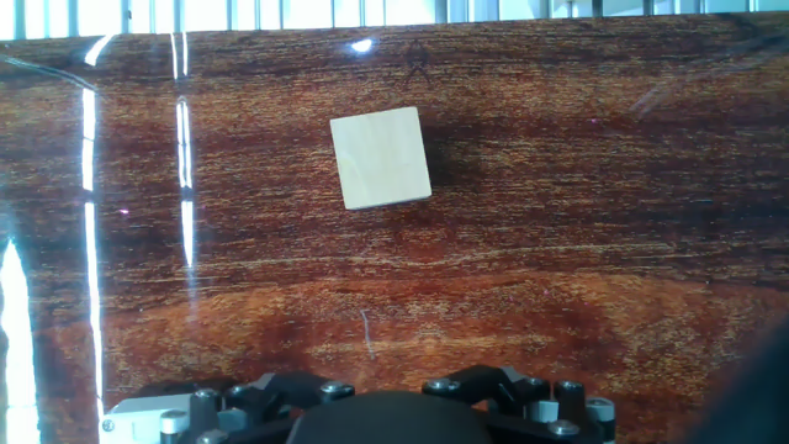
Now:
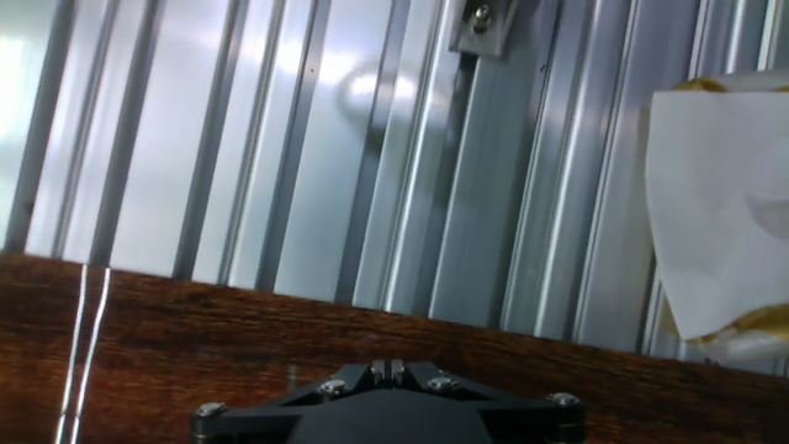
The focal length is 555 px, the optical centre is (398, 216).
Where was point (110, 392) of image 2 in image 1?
[204, 109]
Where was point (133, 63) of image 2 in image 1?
out of view
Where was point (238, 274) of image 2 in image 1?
[266, 21]
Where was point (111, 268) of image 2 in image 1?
[186, 31]
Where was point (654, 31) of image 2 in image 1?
out of view
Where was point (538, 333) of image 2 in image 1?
[472, 21]
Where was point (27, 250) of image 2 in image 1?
[133, 31]
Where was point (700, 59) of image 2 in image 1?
out of view
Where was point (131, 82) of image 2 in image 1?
out of view
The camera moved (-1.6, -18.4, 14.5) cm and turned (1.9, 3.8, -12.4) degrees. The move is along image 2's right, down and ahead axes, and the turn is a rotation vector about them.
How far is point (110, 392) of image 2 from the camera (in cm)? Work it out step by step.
Same point in image 1: (204, 109)
Lens distortion: small
With the camera's turn undone = (204, 109) rotated by (-1.9, -3.8, 12.4) degrees = (190, 82)
Shift in y = 82 − 392 = -310 px
Pixels from centre = 82 − 216 = -134 px
Depth = (focal length × move down − pixels from centre × move ahead) ÷ shift = (555 × (-18.4) − (-134) × 14.5) ÷ (-310) = (-10212 − (-1943)) ÷ (-310) = -8269 ÷ (-310) = 26.7 cm
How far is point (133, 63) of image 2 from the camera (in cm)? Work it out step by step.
Same point in image 1: out of view, so can't triangulate
Depth by eye ≈ 27.7 cm
